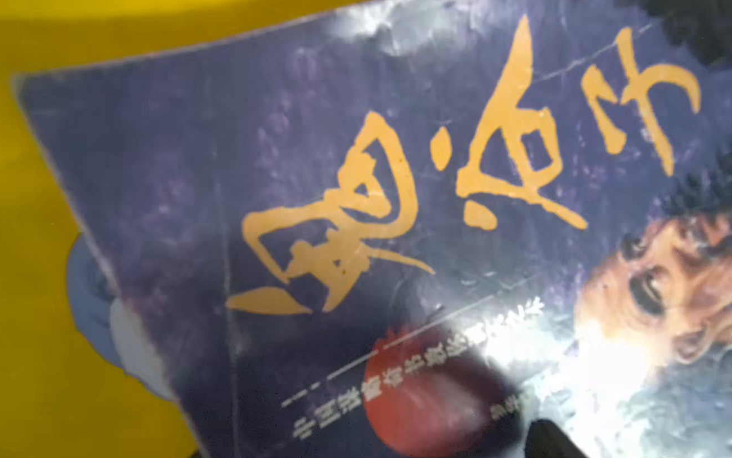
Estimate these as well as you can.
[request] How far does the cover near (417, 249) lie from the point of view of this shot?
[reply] 86 millimetres
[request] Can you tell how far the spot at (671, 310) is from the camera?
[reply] 98 millimetres
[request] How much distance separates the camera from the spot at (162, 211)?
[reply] 76 millimetres
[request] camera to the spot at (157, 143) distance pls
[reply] 75 millimetres
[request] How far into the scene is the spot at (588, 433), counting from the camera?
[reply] 95 millimetres
